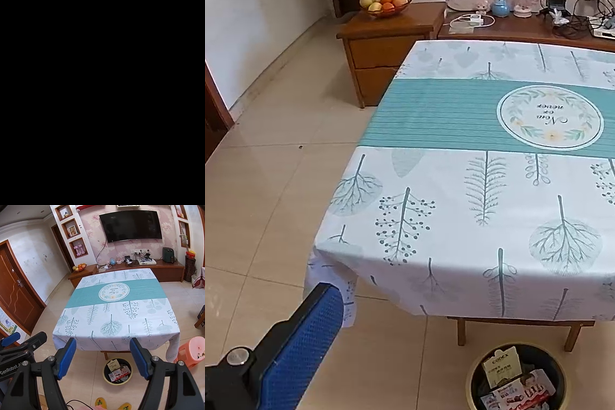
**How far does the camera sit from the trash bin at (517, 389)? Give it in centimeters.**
70.7 cm.

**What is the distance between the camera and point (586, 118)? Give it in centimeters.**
54.5 cm.

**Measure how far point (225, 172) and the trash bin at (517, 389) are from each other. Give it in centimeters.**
181.8 cm.

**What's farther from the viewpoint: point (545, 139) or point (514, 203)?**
Point (545, 139).

